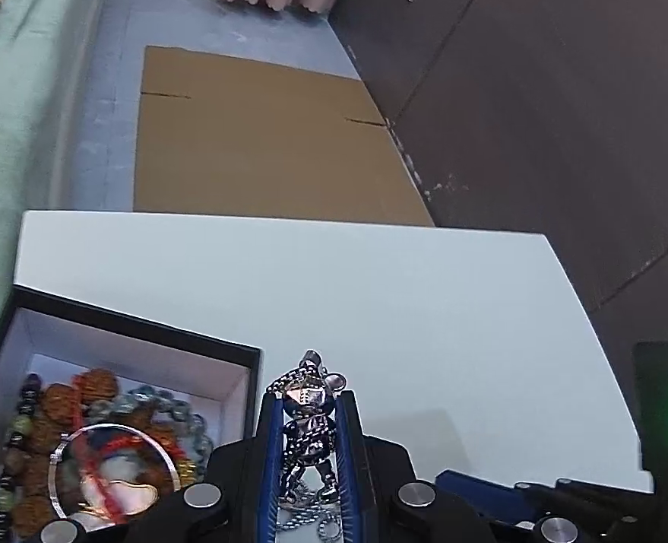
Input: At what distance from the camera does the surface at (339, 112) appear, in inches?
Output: 49.9
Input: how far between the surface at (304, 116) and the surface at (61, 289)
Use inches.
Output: 41.7
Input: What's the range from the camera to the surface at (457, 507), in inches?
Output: 2.9
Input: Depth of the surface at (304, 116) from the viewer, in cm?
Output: 118.9
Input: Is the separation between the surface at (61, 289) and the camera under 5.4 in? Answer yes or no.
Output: No.
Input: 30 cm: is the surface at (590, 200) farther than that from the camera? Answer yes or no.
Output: Yes.
